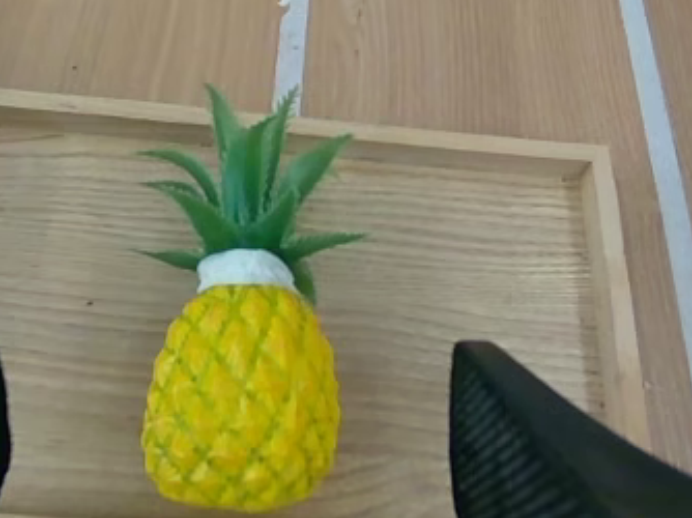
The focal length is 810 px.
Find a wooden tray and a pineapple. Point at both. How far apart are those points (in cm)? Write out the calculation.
Wooden tray: pixel (494, 233), depth ~ 31.1 cm
Pineapple: pixel (241, 419), depth ~ 21.4 cm
Offset across the image ~ 9.8 cm
Depth offset = 31.1 - 21.4 = 9.7 cm
Straight-line distance = sqrt(offset across the image**2 + depth offset**2) = sqrt(9.8**2 + 9.7**2) = 13.8 cm
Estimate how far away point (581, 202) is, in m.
0.319
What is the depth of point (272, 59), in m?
0.359
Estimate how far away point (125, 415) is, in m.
0.268
